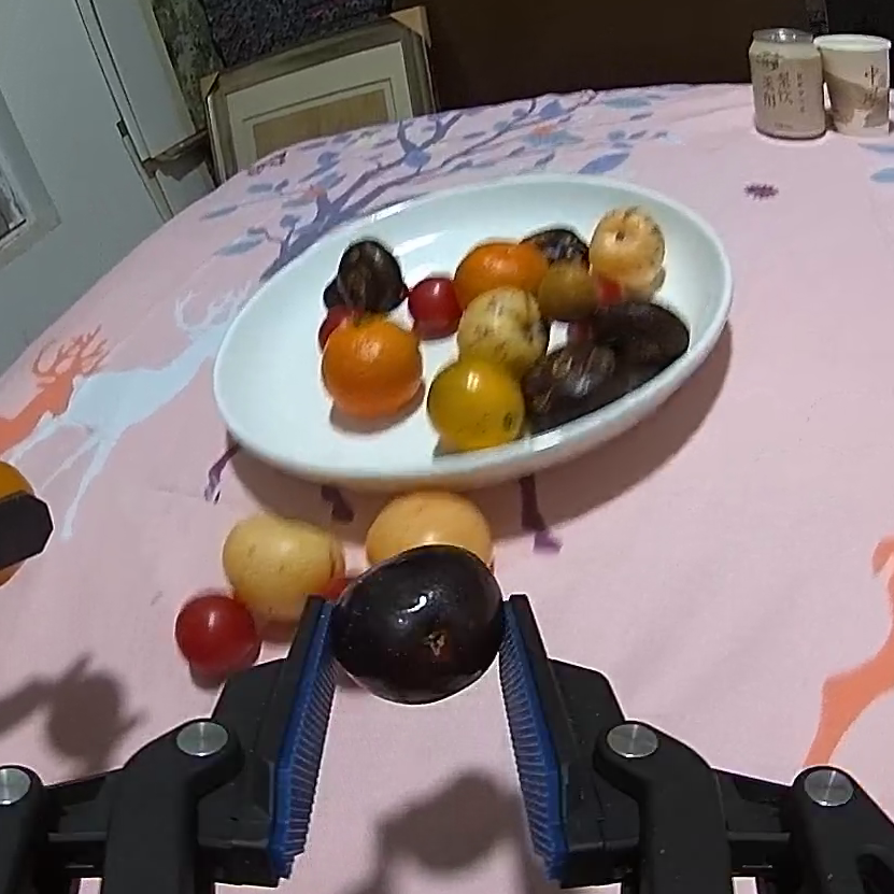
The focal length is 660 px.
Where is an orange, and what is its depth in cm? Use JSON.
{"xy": [370, 368], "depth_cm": 27.9}
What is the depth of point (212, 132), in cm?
157.6
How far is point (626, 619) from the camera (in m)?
0.199
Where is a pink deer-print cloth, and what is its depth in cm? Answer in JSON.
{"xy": [866, 474], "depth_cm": 20.5}
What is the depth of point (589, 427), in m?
0.217
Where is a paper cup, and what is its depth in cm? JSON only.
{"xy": [854, 61], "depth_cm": 38.6}
